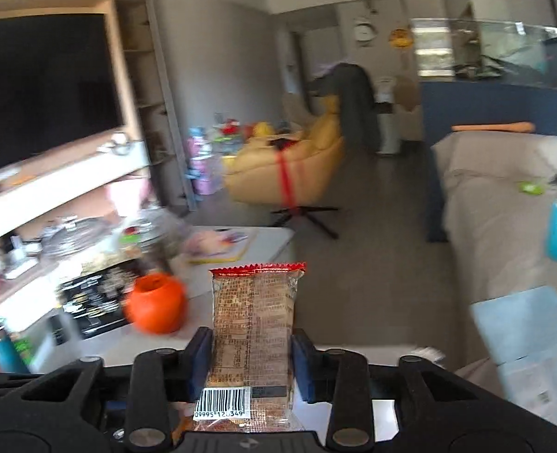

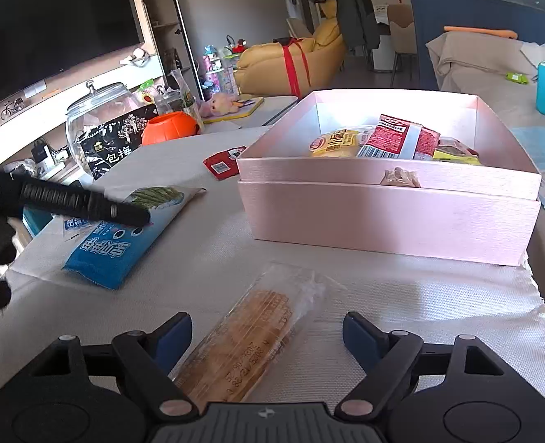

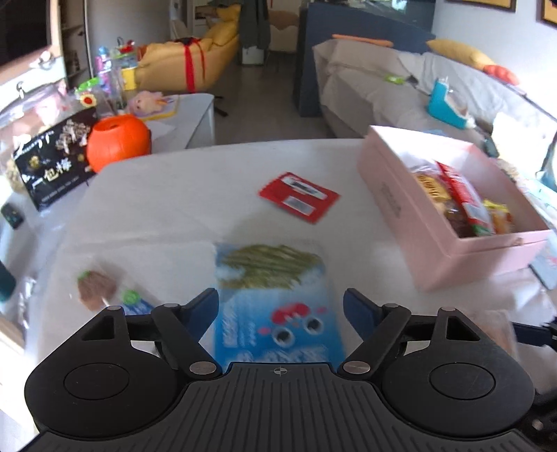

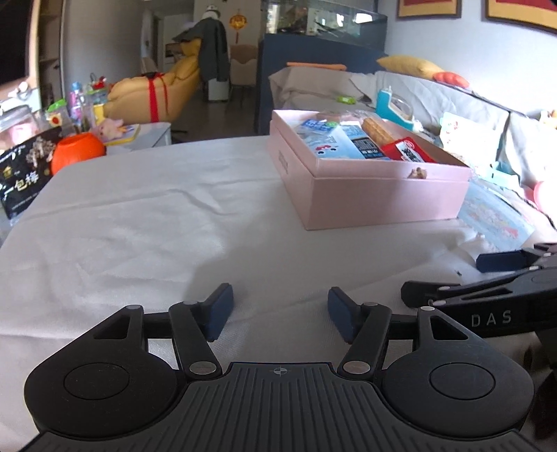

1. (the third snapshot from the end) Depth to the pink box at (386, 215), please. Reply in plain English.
Its depth is about 0.6 ft.
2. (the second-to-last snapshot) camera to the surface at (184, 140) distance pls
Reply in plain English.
Depth: 2.1 ft.
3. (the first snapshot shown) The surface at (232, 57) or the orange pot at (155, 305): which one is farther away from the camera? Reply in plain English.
The surface at (232, 57) is more distant.
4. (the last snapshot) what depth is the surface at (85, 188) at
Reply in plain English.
The surface at (85, 188) sits about 0.9 ft away.
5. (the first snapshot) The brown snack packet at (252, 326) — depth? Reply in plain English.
I'd estimate 0.4 ft.
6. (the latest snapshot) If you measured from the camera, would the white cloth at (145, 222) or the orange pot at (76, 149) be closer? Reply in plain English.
It looks like the white cloth is nearer.
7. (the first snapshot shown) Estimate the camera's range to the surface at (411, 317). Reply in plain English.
Roughly 4.4 ft from the viewpoint.
